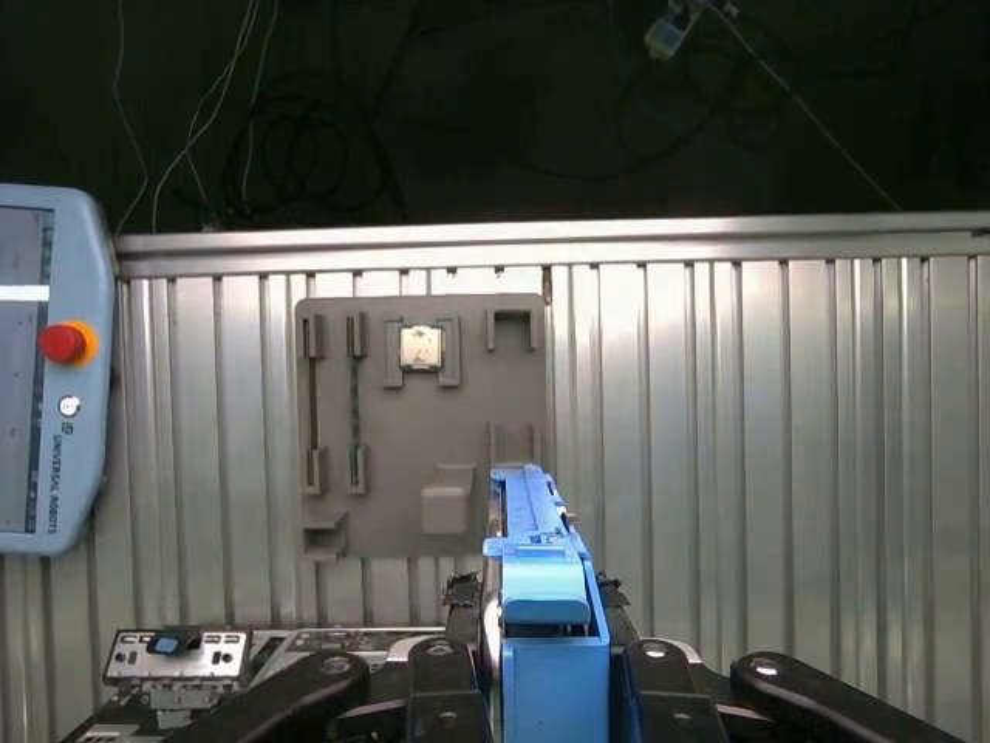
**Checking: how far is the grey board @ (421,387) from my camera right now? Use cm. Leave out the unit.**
50.7

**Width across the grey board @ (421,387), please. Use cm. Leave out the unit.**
20.2

